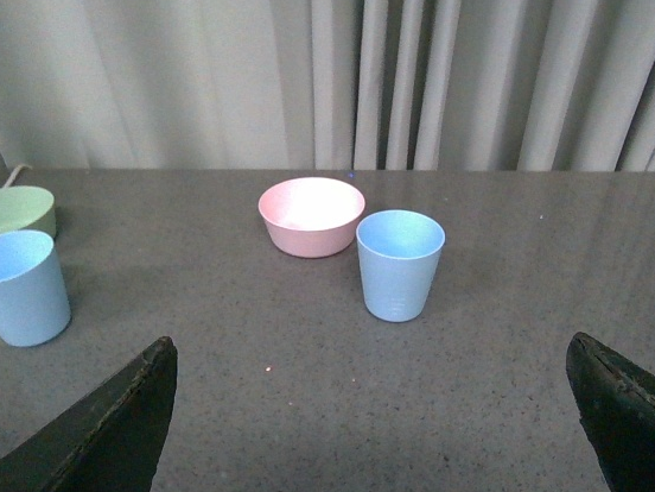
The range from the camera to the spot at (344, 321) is forty-four centimetres.
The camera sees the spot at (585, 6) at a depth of fifty-six centimetres.
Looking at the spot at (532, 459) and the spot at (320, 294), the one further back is the spot at (320, 294).
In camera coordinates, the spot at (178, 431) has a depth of thirty-four centimetres.
